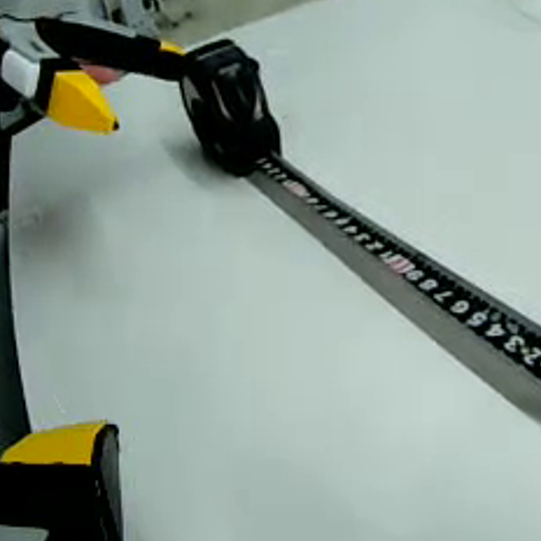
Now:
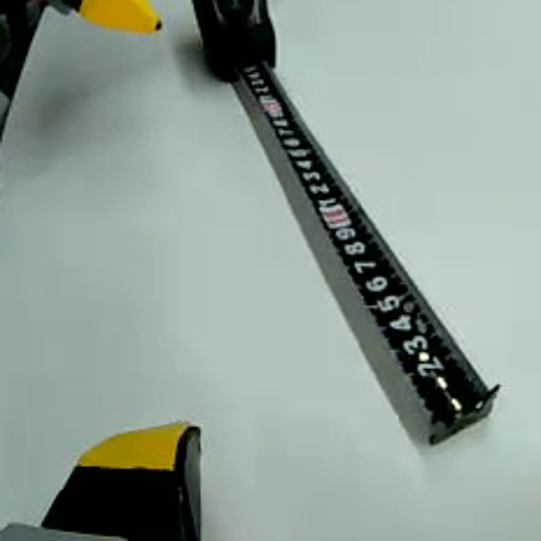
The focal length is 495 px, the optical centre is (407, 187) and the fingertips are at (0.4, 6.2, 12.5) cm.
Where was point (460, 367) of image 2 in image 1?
out of view
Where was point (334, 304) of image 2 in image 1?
[423, 334]
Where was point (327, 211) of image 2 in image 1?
[391, 261]
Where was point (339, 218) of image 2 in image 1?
[402, 264]
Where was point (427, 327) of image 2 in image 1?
[518, 327]
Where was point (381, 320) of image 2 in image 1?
[479, 333]
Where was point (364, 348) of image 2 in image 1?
[464, 360]
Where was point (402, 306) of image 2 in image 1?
[489, 318]
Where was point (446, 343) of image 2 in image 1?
[540, 334]
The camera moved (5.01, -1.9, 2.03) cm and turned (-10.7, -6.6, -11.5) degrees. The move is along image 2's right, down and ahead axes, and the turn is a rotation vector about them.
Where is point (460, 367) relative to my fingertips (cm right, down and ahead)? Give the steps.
Same point in image 1: out of view, so can't triangulate
Estimated depth ≈ 15.7 cm
Right of the camera ≈ 1.8 cm
Down from the camera ≈ 6.0 cm
From the fingertips = (right, down, depth) - fingertips = (1.8, 6.0, 15.7) - (0.4, 6.2, 12.5) = (1.4, -0.2, 3.2) cm
If I closed now, would that point be between the fingertips? no
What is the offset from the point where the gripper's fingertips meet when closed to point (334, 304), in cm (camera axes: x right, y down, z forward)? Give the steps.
Same point in image 1: (423, 334)
Lens distortion: small
Without the rotation = (423, 334) rotated by (10.7, 6.6, 11.5) degrees = (459, 245)
Shift in x = 459 - 334 = 125 px
Pixels from centre = 459 - 407 = 52 px
Depth = (focal length * move right - pixels from centre * move ahead) / shift = (495 * 5.01 - 52 * 2.03) / 125 = (2479.95 - 105.56) / 125 = 2374.39 / 125 = 19.0 cm
Right of the camera = (x - centre x) * depth / focal length = (334 - 407) * 19.0 / 495 = -2.8 cm
Down from the camera = (y - centre y) * depth / focal length = (304 - 187) * 19.0 / 495 = 4.5 cm
From the fingertips = (right, down, depth) - fingertips = (-2.8, 4.5, 19.0) - (0.4, 6.2, 12.5) = (-3.2, -1.7, 6.5) cm
If I closed now, would that point be between the fingertips? no
